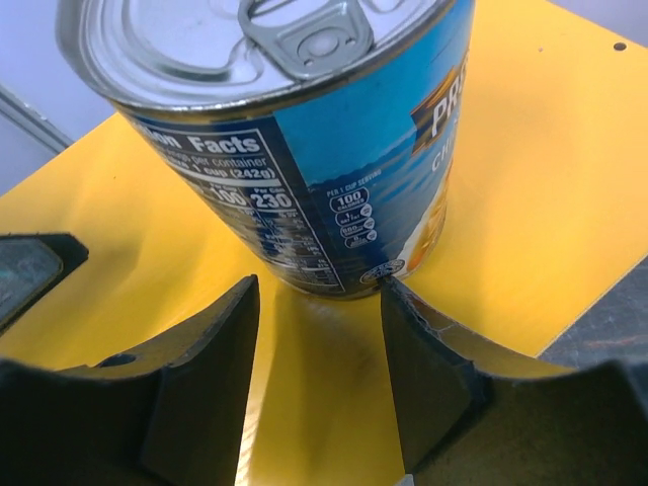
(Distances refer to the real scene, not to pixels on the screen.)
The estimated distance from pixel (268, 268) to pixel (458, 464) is 10.1 cm.
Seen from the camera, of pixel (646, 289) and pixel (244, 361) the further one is pixel (646, 289).
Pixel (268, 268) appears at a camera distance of 15.5 cm.
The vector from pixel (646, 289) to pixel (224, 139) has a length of 54.6 cm.
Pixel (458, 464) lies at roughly 7.0 cm from the camera.
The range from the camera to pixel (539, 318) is 14.1 cm.
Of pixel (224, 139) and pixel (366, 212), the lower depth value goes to pixel (224, 139).
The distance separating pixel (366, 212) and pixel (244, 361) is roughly 5.9 cm.
